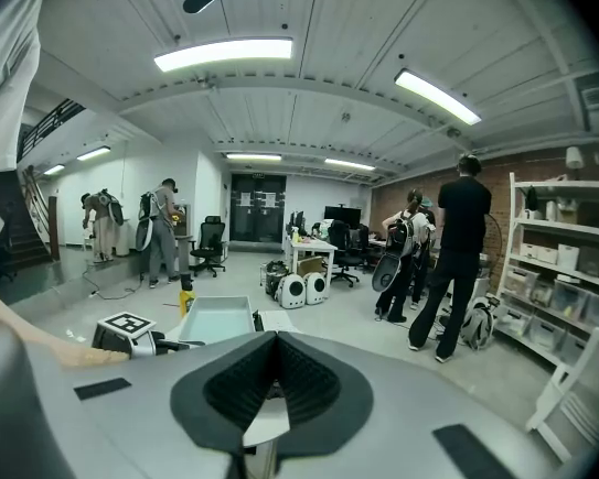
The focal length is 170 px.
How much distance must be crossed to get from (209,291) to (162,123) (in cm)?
314.3

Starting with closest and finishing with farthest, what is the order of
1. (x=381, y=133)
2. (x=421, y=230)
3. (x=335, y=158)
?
1. (x=421, y=230)
2. (x=381, y=133)
3. (x=335, y=158)

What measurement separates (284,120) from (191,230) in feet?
8.539

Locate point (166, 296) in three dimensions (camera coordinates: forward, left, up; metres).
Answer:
(1.707, 1.749, -0.743)

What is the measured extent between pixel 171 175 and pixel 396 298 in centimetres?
416.2

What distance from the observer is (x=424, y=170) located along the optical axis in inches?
126.70

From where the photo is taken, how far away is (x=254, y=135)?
313.6 centimetres

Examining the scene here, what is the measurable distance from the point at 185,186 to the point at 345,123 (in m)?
3.101

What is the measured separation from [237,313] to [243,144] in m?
3.961

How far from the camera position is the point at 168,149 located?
252.8 centimetres

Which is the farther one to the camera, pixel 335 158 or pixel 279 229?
pixel 279 229

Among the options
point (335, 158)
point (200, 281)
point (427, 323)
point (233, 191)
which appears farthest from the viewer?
point (233, 191)

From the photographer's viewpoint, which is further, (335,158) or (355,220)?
(355,220)

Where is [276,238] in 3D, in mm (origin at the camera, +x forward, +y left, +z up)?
(4806, 670, 36)

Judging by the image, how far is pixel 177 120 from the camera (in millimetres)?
2160

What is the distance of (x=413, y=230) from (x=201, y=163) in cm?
361.1

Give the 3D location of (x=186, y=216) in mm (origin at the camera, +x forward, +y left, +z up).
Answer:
(2663, 2057, 462)

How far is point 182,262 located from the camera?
2591 millimetres

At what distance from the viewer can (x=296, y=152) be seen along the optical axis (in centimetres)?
361.6

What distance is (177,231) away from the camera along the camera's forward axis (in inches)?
103.58

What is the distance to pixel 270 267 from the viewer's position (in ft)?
7.610

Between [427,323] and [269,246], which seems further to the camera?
[269,246]

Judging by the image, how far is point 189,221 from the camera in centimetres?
268.1
